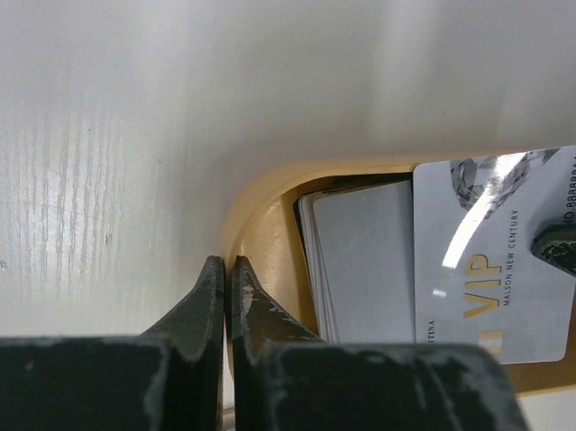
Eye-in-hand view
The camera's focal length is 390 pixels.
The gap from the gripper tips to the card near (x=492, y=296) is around 99 millimetres.
